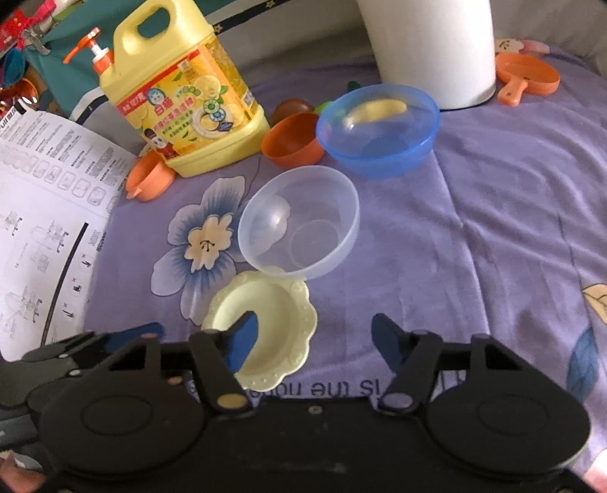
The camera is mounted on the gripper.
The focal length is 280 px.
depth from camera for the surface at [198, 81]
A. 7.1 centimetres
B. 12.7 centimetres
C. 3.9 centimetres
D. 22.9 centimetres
D.

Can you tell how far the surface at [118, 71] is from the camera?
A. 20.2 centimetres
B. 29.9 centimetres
A.

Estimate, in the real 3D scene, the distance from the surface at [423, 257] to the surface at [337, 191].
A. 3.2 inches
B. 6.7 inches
A.

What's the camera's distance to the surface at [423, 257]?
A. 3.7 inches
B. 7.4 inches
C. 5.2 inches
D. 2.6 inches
B.

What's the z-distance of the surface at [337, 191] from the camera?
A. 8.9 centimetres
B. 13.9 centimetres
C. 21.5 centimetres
C.

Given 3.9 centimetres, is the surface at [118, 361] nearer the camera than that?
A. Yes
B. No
B.

